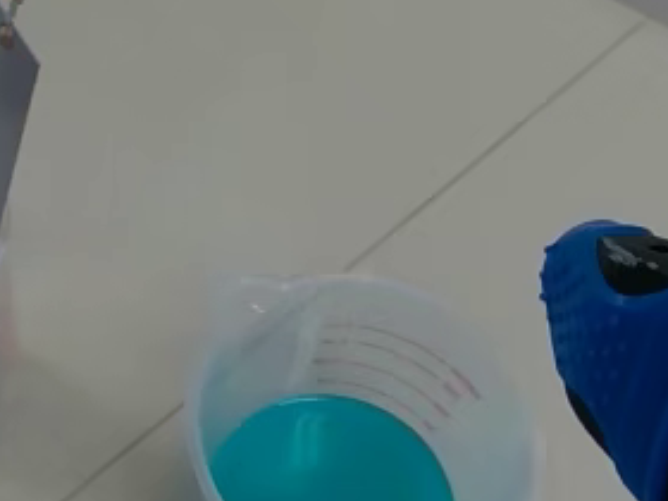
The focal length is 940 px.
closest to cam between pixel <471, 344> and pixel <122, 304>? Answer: Pixel <471, 344>.
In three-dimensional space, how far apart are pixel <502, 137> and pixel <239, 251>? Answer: 13.7 centimeters.
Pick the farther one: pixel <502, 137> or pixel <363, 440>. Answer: Pixel <502, 137>.
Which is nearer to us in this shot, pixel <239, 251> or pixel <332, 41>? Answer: Pixel <239, 251>.
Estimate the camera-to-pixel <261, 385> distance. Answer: 28.7 centimeters.
